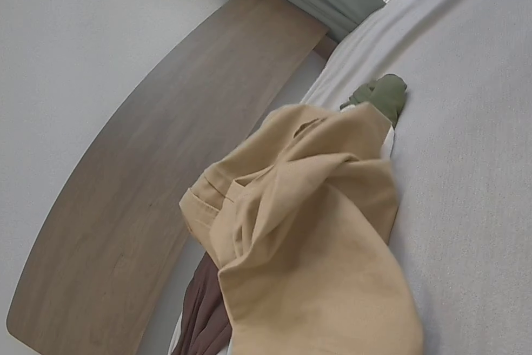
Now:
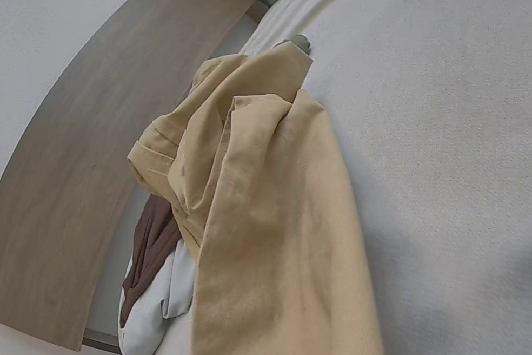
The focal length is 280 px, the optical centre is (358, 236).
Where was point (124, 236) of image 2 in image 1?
[178, 282]
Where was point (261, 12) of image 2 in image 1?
[330, 48]
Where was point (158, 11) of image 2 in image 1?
[222, 45]
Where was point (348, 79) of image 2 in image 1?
[497, 154]
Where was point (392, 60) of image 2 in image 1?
out of view
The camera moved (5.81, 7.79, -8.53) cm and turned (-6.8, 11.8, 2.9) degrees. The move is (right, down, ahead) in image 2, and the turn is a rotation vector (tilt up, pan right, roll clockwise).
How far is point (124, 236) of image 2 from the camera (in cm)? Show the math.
Match in image 1: (178, 282)
Lens distortion: too large to triangulate
Depth by eye ≈ 67.6 cm
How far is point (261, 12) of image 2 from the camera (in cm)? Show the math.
Match in image 1: (330, 48)
Lens distortion: too large to triangulate
Depth by eye ≈ 101.1 cm
